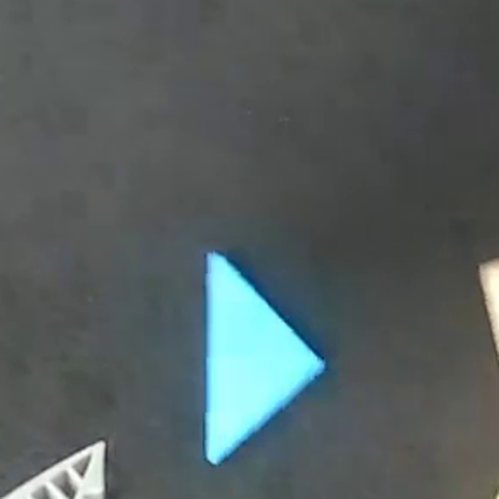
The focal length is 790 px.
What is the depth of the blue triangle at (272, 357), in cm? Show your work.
Actual span ≈ 2.6 cm
Edges: (205, 357), (323, 357)
Span in pixels = 323 − 205 = 118 px
Distance = focal length × actual span / span in pixels = 790 × 2.6 / 118 = 17.4 cm
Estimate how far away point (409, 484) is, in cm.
17.8
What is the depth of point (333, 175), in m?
0.175
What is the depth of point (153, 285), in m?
0.183
